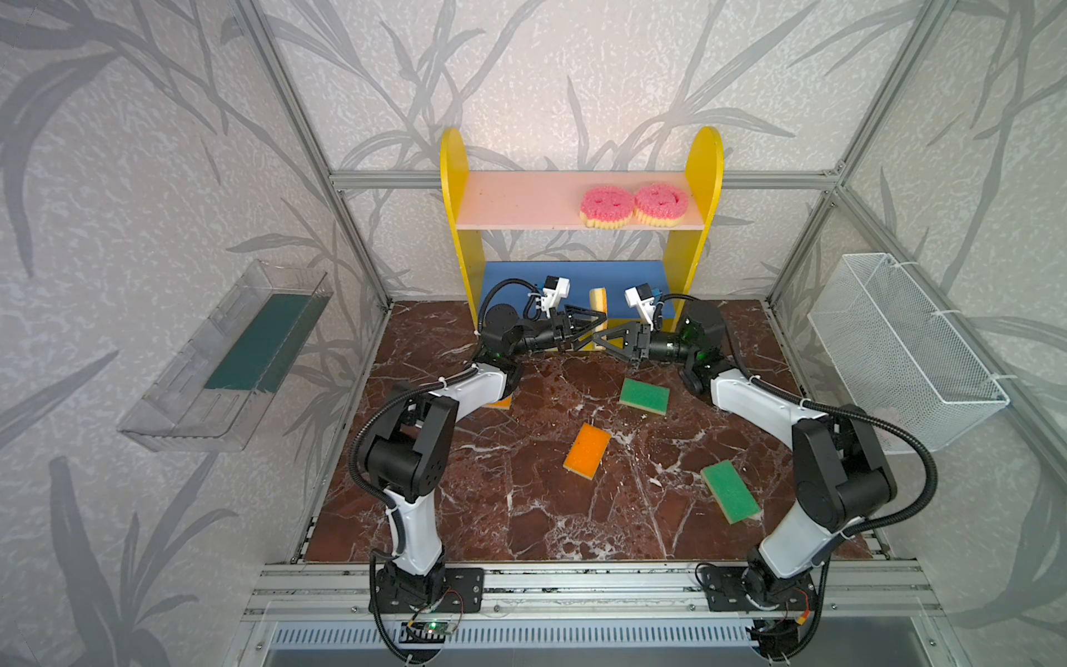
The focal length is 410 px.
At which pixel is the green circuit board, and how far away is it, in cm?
(440, 627), 71.5 cm
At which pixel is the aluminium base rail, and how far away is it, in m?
(597, 592), 0.766 m
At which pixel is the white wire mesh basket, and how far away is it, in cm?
(926, 375), 62.3 cm
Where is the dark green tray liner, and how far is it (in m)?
(276, 336), 0.661 m
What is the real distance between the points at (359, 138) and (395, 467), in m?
0.757
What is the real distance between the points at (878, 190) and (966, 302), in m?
0.316
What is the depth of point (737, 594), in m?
0.743
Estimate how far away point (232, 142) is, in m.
0.712
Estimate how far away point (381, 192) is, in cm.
100.3
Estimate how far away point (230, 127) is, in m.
0.706
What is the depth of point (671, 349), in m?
0.739
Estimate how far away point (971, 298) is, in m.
0.689
